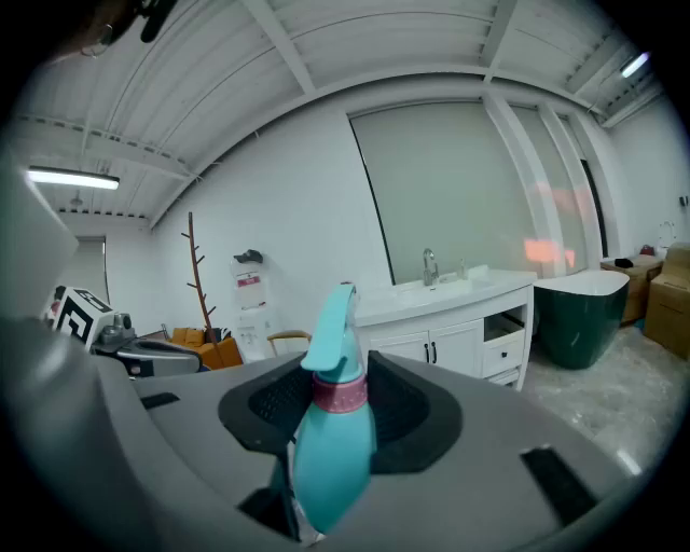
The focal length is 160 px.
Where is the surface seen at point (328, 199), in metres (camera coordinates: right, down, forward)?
(-0.147, -0.610, 1.283)

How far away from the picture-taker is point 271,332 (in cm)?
128.1

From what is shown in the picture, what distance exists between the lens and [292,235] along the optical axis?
135.9cm

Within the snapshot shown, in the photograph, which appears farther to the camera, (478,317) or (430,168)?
(430,168)

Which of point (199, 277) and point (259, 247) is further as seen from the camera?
point (199, 277)

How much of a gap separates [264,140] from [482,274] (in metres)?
2.469

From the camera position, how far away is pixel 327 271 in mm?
1308

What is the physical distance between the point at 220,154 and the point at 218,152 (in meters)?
0.041

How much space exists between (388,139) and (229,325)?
258.4cm

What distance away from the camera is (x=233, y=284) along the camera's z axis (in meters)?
1.226

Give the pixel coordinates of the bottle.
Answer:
(334, 431)

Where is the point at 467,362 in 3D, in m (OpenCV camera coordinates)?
(0.642, 0.474, 0.680)

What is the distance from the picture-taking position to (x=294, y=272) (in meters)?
1.367

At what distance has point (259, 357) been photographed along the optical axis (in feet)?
3.929

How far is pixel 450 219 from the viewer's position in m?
1.233

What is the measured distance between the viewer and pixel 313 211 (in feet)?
4.308

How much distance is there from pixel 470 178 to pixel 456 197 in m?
0.280

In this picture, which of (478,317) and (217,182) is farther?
(217,182)
